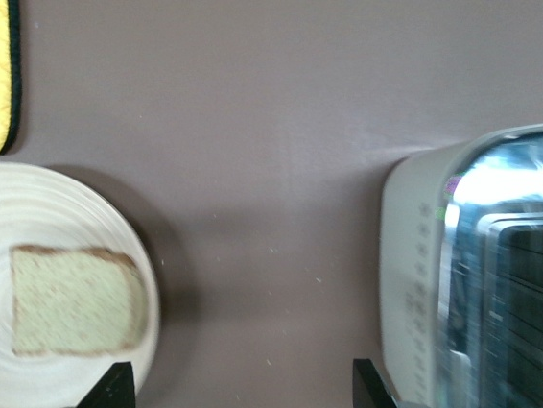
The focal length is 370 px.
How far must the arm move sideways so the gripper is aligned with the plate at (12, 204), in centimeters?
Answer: left: 25.9 centimeters
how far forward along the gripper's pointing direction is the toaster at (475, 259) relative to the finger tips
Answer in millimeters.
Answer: around 47 millimeters
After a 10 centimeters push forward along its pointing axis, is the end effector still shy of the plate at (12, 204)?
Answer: yes
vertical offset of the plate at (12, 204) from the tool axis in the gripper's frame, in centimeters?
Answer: up: 6.2 centimeters
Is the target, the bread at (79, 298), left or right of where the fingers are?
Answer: left
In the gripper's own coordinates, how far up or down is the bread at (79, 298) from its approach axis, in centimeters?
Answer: down: 3.8 centimeters
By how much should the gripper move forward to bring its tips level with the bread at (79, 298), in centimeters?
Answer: around 23.0 centimeters
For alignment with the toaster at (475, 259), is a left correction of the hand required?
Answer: no
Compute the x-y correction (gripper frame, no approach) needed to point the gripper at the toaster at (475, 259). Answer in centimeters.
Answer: right: 12.8 centimeters, up: 3.9 centimeters
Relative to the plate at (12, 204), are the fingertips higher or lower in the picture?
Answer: lower
